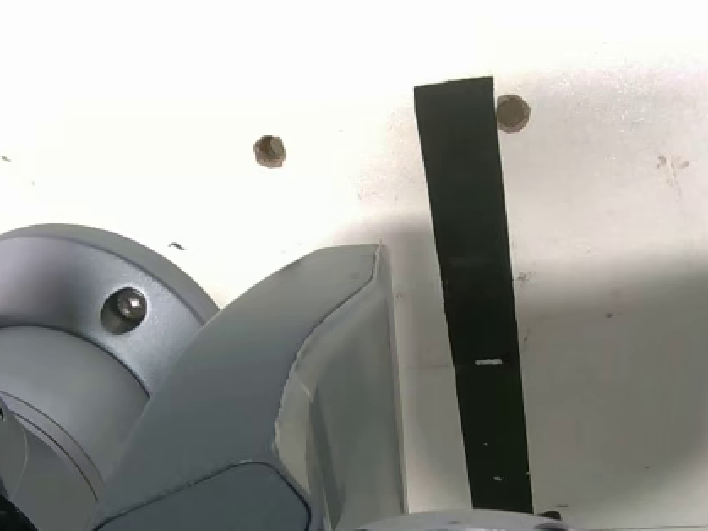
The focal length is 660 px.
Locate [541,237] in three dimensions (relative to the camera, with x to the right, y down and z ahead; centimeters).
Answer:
(5.1, -0.7, 17.8)

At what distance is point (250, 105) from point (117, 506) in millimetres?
125

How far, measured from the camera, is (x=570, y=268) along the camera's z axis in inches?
7.07

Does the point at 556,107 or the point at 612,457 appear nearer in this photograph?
the point at 556,107

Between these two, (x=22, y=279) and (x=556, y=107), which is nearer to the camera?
(x=556, y=107)

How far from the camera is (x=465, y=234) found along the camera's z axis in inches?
7.11

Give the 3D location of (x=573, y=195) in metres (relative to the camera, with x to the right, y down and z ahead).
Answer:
(0.058, -0.018, 0.172)

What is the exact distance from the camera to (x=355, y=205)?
0.182 meters

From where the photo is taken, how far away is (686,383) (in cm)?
18.7

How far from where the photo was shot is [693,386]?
18.7 cm

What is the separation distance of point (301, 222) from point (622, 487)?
0.132 metres

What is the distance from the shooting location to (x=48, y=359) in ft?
0.570

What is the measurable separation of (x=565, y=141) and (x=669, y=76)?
0.092 ft

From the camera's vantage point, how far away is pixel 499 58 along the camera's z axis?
162 mm

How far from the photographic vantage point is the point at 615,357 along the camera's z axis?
18.8cm

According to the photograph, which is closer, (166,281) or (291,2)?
(291,2)

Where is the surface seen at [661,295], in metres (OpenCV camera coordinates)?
(0.085, 0.008, 0.179)

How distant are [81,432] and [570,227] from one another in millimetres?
136

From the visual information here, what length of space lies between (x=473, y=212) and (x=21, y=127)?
12.7cm

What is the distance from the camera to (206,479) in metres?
0.073
